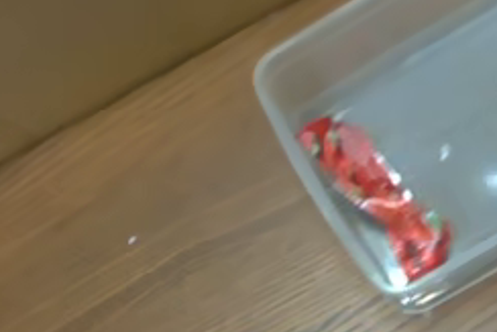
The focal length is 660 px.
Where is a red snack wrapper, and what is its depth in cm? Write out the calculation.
Pixel: (335, 141)
Edges: (321, 118), (439, 266)
Size in pixels = sqrt((439 - 321)^2 + (266 - 118)^2) = 189 px
Physical size: about 13.3 cm
Depth = focal length * physical size / size in pixels = 660 * 13.3 / 189 = 46.4 cm
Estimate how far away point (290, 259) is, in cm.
50.5
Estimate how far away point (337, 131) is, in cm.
47.4
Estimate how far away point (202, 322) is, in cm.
50.4
